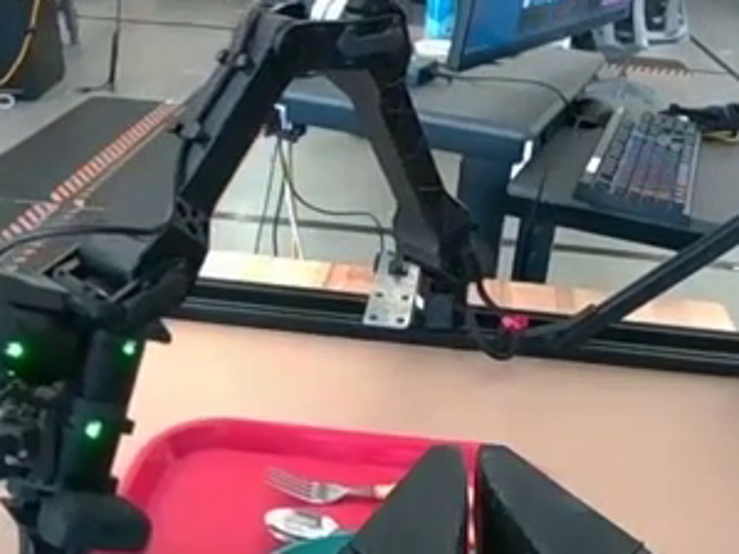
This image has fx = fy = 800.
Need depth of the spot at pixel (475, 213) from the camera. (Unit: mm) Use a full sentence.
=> The camera sees the spot at pixel (475, 213) at a depth of 1231 millimeters.
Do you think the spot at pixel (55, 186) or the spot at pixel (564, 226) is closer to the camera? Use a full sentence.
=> Of the spot at pixel (55, 186) and the spot at pixel (564, 226), the camera is closer to the spot at pixel (564, 226).
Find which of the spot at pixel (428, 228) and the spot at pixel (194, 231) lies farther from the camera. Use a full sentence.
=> Of the two, the spot at pixel (428, 228) and the spot at pixel (194, 231), the farther is the spot at pixel (428, 228).
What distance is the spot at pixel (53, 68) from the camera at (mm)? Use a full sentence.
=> The range from the camera to the spot at pixel (53, 68) is 5254 millimeters.
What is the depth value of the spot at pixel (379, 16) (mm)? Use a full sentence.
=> As far as I can tell, the spot at pixel (379, 16) is 619 millimeters from the camera.
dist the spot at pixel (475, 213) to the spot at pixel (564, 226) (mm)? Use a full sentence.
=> From the spot at pixel (475, 213) to the spot at pixel (564, 226) it is 146 millimeters.
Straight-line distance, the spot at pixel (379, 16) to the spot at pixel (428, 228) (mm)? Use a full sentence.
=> Taking depth into account, the spot at pixel (379, 16) and the spot at pixel (428, 228) are 241 millimeters apart.
